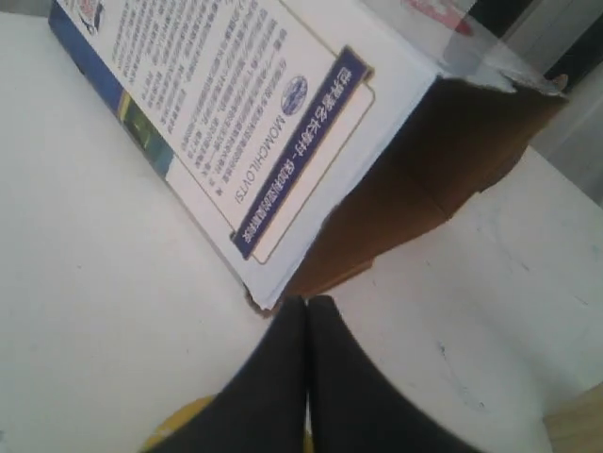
camera-to-point at <244, 272> distance:
21.7 centimetres
the point at <327, 171> vs the point at <361, 202> nearer:
the point at <327, 171>
white table pixel:
<85, 282>
